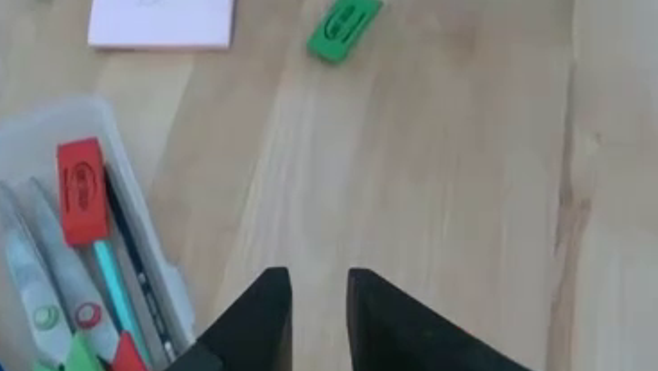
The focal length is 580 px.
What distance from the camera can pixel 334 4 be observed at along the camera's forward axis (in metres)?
0.309

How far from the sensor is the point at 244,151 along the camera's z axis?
282 millimetres

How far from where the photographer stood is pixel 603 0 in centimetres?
31.9

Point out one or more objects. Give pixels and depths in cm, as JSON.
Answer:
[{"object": "red eraser", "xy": [83, 190], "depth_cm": 25.2}]

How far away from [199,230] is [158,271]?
39 millimetres

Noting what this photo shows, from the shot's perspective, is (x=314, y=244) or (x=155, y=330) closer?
(x=155, y=330)

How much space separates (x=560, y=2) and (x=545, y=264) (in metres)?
0.144

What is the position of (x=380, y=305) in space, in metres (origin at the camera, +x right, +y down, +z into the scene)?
(0.008, 0.018, 0.089)

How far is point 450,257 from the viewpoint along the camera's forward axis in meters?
0.263

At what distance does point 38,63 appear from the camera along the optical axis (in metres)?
0.302

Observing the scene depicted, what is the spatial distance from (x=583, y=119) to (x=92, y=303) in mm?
241

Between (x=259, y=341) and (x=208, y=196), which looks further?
(x=208, y=196)

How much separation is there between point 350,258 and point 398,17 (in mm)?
136

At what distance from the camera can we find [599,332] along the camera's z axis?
251 millimetres

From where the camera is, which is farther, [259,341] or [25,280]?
[25,280]

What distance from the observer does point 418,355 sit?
0.236 ft

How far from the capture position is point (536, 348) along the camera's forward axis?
248 millimetres

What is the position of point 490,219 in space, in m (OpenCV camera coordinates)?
(0.072, 0.016, 0.270)
